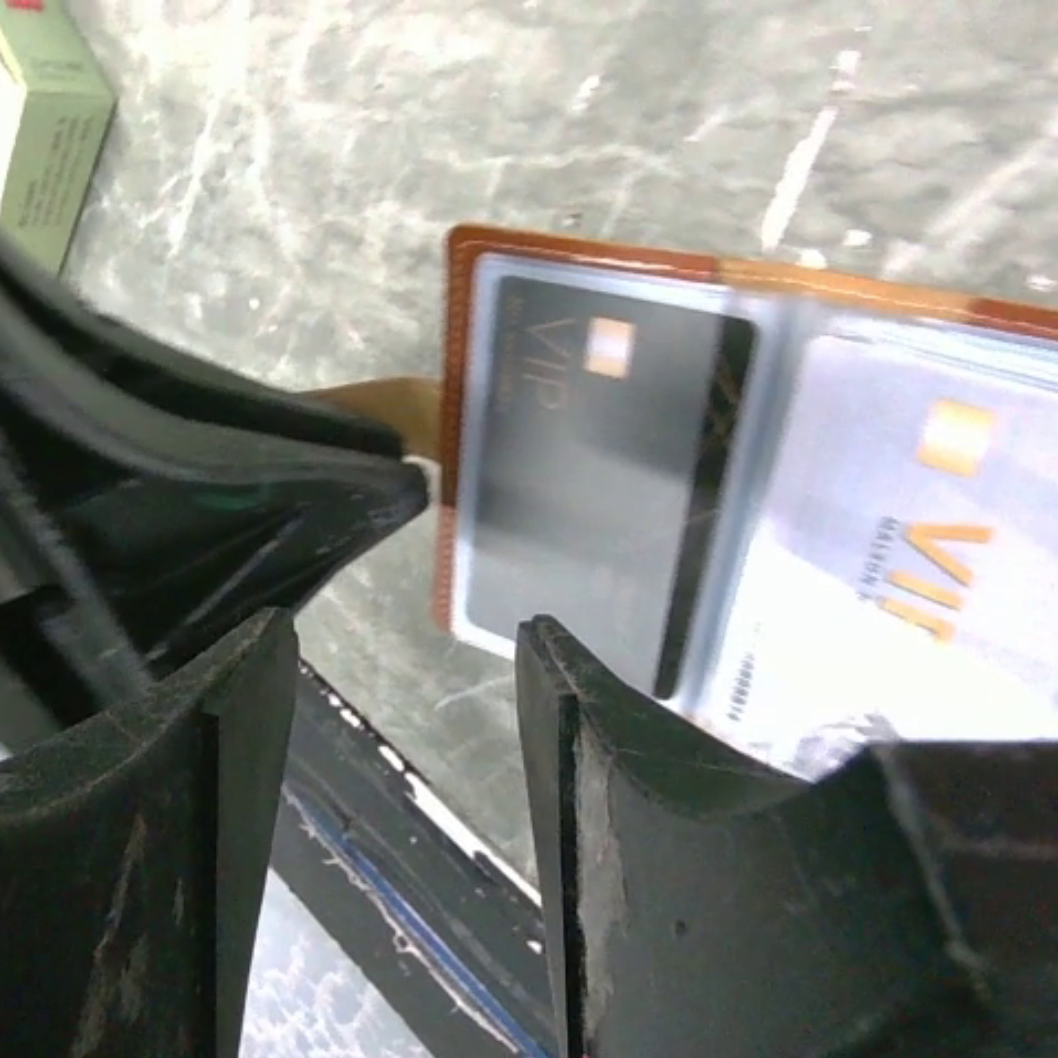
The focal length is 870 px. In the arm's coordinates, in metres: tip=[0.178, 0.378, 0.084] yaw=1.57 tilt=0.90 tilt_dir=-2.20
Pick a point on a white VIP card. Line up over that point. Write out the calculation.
White VIP card: pixel (930, 595)
Spot straight below the gripper: (612, 530)
Error right in the image ~ 0.061 m
Error up in the image ~ 0.006 m (measured parallel to the ground, though from here the point appears below the landing spot)
Image right, in the arm's axes = (cos(yaw), sin(yaw)) = (cos(1.57), sin(1.57)) = (0.001, 1.000)
Image up, in the arm's axes = (-sin(yaw), cos(yaw)) = (-1.000, 0.001)
Move = error right * image right + error up * image up = 0.061 * (0.001, 1.000) + 0.006 * (-1.000, 0.001) = (-0.006, 0.061) m
Goal = tip + move = (0.178, 0.378) + (-0.006, 0.061) = (0.172, 0.439) m
Distance to move = sqrt((-0.006)**2 + 0.061**2) = 0.061 m
Lined up before moving (within 0.02 m)? 0.061 >= 0.02, so no
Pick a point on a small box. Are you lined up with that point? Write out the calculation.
Small box: pixel (20, 115)
Spot straight below the gripper: (612, 530)
Error right in the image ~ -0.222 m
Error up in the image ~ 0.086 m
Image right, in the arm's axes = (cos(yaw), sin(yaw)) = (cos(1.57), sin(1.57)) = (0.001, 1.000)
Image up, in the arm's axes = (-sin(yaw), cos(yaw)) = (-1.000, 0.001)
Move = error right * image right + error up * image up = -0.222 * (0.001, 1.000) + 0.086 * (-1.000, 0.001) = (-0.086, -0.222) m
Goal = tip + move = (0.178, 0.378) + (-0.086, -0.222) = (0.092, 0.156) m
Distance to move = sqrt((-0.086)**2 + (-0.222)**2) = 0.238 m
Lined up (within 0.02 m)? 0.238 >= 0.02, so no
